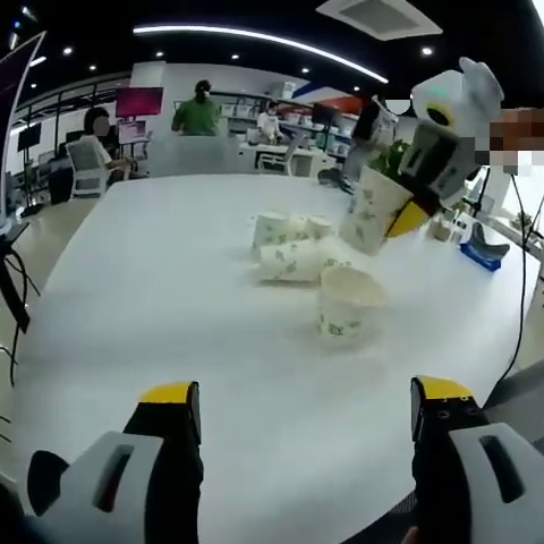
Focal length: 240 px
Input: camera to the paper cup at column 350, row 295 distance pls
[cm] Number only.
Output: 25.7
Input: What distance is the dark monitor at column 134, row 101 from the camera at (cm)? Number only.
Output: 158.3
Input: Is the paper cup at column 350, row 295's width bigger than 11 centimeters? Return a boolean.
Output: false
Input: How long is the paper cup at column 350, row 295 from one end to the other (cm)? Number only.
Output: 9.5
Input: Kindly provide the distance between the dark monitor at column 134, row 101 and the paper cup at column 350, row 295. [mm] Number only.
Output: 2952
